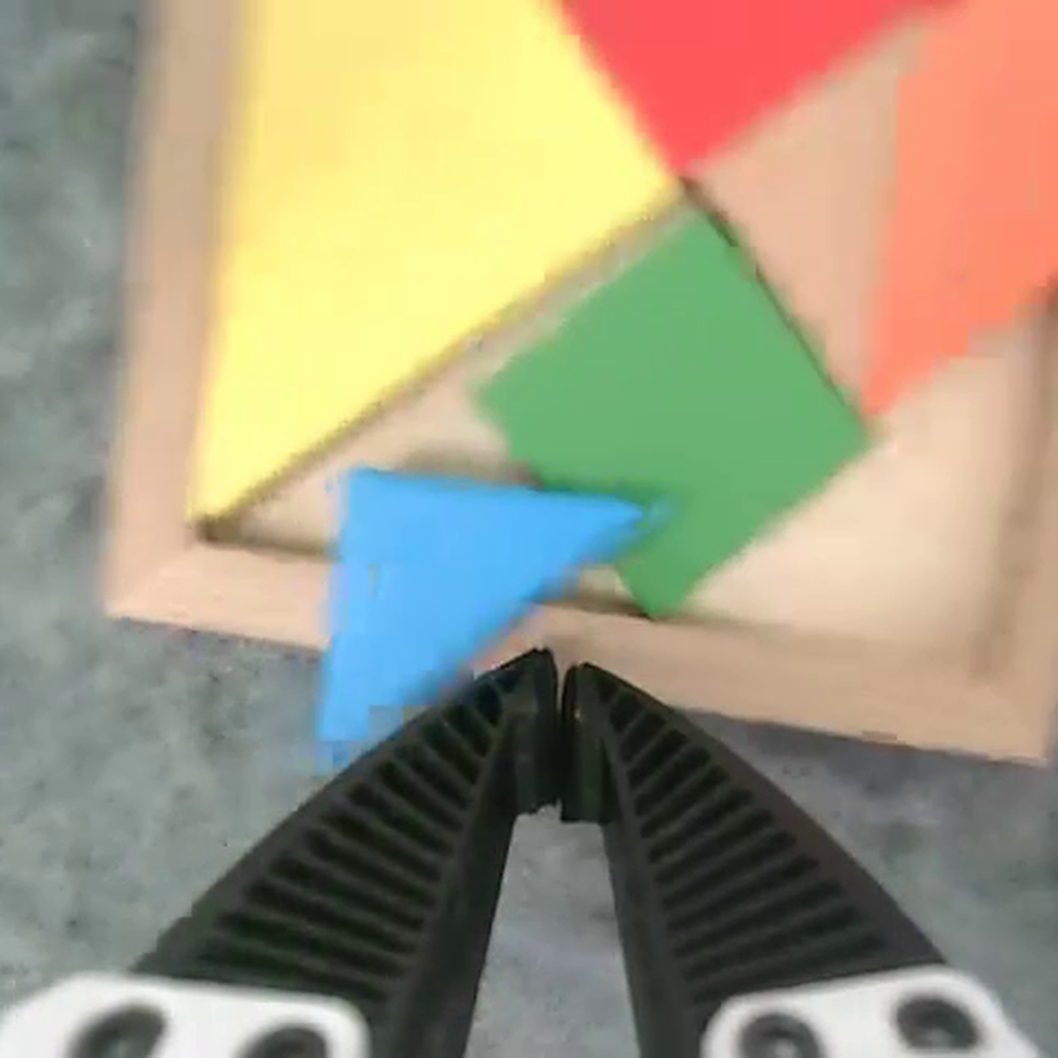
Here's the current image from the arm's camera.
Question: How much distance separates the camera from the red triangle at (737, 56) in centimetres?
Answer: 12.3cm

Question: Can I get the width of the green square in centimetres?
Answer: 3.4cm

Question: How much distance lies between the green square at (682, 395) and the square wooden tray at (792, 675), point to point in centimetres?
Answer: 4.0cm

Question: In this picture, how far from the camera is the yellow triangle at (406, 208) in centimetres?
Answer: 12.1cm

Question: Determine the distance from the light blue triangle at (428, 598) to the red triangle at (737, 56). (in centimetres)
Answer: 7.7cm

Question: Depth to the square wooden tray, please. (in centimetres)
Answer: 13.3cm

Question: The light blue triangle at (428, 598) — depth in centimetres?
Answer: 12.3cm

